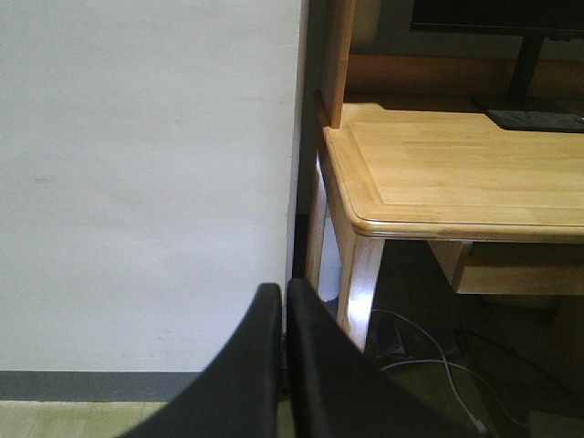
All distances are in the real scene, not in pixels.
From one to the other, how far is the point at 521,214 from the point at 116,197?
0.657 metres

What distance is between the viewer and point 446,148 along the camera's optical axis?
0.720 meters

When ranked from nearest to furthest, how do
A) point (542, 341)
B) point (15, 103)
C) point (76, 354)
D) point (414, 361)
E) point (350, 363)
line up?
point (350, 363), point (15, 103), point (76, 354), point (414, 361), point (542, 341)

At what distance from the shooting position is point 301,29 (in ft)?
2.262

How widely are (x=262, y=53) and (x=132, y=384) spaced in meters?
0.848

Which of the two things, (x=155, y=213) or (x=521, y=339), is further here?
(x=521, y=339)

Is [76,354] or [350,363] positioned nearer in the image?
[350,363]

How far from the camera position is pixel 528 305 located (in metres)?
1.511

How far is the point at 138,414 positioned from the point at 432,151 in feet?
3.004

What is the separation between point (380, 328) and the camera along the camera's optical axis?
139.8 cm

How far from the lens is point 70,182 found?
80.9cm

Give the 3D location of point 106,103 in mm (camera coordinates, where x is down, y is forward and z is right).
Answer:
(-161, 736, -285)

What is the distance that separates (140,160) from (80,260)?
0.874ft

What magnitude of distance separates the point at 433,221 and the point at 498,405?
91.4 cm

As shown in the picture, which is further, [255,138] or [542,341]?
[542,341]

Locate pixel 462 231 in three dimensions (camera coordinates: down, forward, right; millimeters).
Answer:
(34, 528, 212)

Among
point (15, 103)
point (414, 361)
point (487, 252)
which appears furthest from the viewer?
point (414, 361)

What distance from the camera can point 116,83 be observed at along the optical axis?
0.720m

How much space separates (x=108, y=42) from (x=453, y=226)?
1.840ft

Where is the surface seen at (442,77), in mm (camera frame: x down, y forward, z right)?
(-266, 959, 342)

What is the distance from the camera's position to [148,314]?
0.984 m

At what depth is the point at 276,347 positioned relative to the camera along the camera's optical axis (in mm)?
89

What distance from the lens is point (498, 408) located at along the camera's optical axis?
1.176 meters
